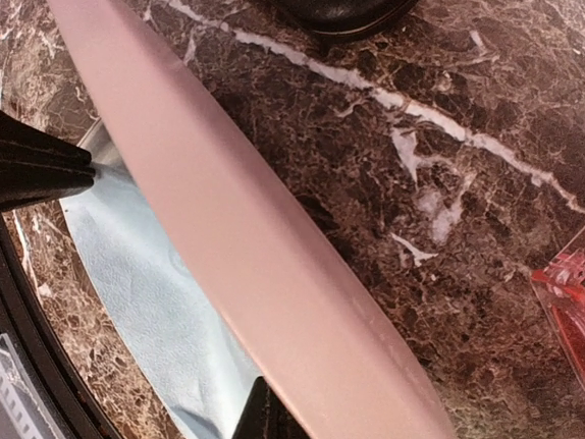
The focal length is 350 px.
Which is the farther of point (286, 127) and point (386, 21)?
point (286, 127)

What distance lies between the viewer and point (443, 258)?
0.115 meters

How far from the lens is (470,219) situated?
11.3 cm

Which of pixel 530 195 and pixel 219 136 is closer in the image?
pixel 219 136

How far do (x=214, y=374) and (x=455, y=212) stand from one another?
0.337 ft

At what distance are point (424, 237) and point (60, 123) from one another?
8.07 inches

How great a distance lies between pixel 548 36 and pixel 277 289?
14.8cm

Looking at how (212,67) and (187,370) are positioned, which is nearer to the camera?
(187,370)

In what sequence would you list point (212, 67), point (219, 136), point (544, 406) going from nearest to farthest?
1. point (219, 136)
2. point (544, 406)
3. point (212, 67)

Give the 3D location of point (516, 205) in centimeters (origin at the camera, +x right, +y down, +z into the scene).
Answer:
(8.0, -0.5, 10.8)

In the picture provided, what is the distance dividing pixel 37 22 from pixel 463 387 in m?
0.356

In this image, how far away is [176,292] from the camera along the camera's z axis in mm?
120

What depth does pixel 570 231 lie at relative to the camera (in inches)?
3.98

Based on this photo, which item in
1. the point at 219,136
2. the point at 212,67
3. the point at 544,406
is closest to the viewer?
the point at 219,136

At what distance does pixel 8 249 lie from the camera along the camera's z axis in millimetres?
187

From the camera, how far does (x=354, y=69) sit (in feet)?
0.414

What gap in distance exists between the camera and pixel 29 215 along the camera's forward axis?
0.590 feet

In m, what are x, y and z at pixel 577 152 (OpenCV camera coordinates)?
(0.108, -0.025, 0.101)

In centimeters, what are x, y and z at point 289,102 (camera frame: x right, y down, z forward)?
(-0.1, -4.6, 13.3)

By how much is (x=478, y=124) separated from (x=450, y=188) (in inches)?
1.04

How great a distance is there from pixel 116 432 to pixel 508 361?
19.7 centimetres

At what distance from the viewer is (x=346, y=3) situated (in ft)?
0.327

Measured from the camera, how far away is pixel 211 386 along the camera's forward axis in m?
0.115
